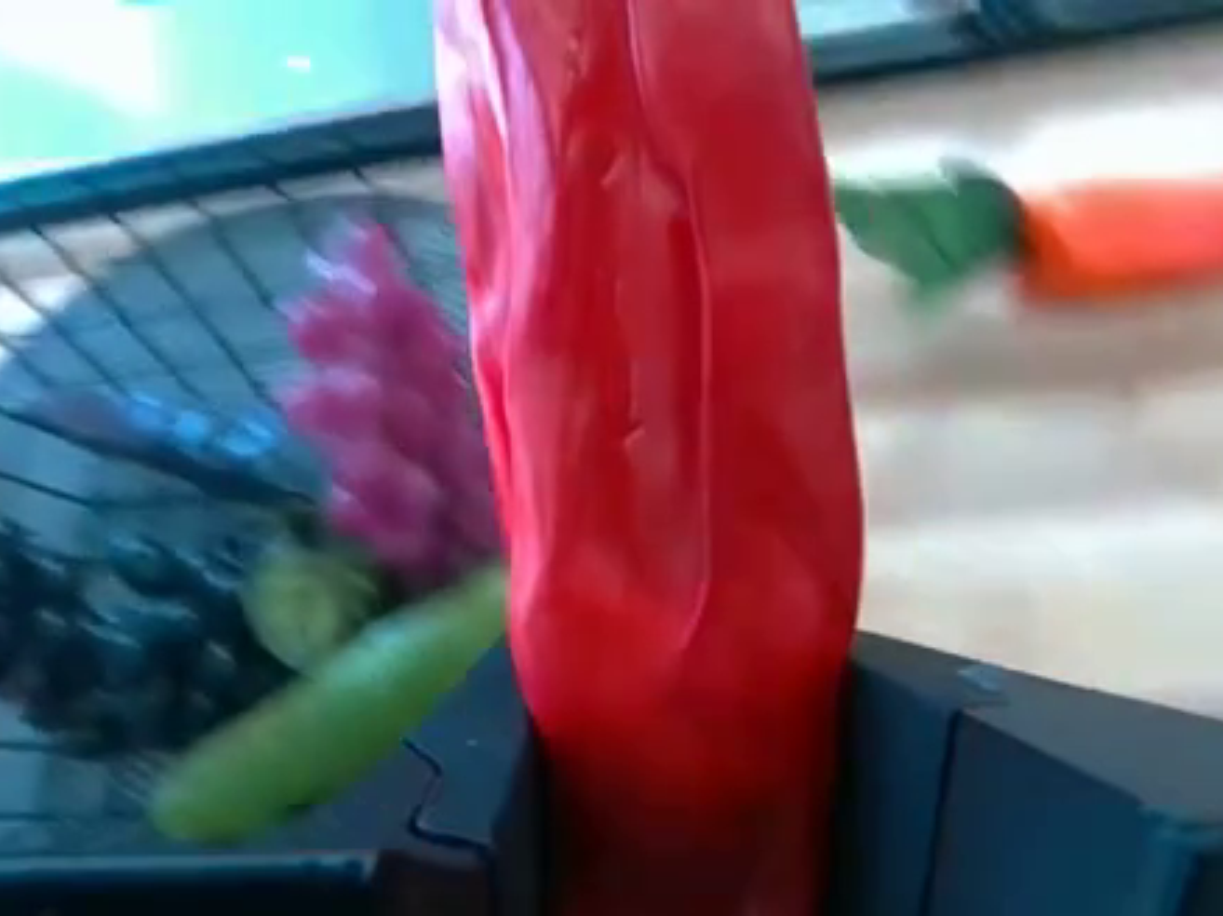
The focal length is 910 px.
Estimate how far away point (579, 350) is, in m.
0.074
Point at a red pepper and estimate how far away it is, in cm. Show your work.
Position in the image: (654, 476)
Endpoints: (499, 516), (857, 475)
Size in the image = √((857 − 499)² + (516 − 475)²) = 360 px
Physical size ≈ 3.1 cm
Distance from the camera = focal length × physical size / size in the image = 910 × 3.1 / 360 = 7.8 cm
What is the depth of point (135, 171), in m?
0.443
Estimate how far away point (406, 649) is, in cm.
28.6
